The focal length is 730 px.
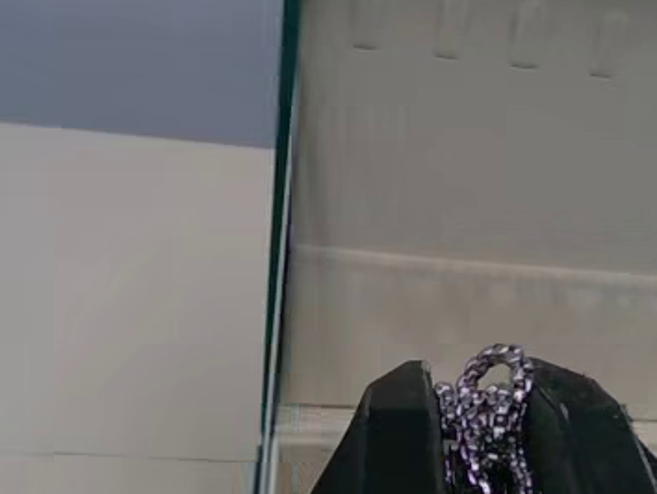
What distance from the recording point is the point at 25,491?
0.286 m

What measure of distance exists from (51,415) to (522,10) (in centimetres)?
25.3

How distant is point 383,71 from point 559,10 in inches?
2.25

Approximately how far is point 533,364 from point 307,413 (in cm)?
16.6

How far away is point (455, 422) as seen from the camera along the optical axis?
0.080 meters

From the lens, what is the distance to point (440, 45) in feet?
0.738

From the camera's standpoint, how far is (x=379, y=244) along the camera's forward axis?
236 millimetres

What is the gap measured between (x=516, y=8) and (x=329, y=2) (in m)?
0.056

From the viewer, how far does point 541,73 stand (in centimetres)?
22.7

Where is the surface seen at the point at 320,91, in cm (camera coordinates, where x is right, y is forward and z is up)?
(-0.2, 22.7, 4.6)

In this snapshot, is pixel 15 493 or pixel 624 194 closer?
pixel 624 194

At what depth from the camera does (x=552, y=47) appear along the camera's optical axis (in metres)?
0.226

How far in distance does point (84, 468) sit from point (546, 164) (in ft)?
0.702

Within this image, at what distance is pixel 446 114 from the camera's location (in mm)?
229

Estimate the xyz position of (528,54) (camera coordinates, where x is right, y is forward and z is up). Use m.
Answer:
(0.062, 0.226, 0.059)

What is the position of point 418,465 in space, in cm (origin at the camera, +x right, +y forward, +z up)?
(0.8, 6.6, -2.0)

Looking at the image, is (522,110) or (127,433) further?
(127,433)

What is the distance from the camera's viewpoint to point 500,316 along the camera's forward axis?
24.2cm

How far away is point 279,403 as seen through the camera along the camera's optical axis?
24.4 centimetres

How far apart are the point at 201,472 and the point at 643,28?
23.2 centimetres
